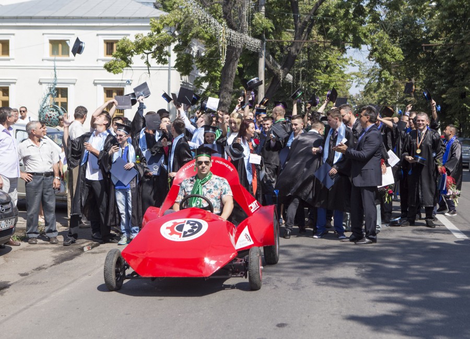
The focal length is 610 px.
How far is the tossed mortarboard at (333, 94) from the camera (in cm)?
1273.4
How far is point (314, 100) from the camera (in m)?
13.406
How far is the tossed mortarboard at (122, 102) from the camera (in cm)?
1040.6
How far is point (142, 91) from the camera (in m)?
10.781
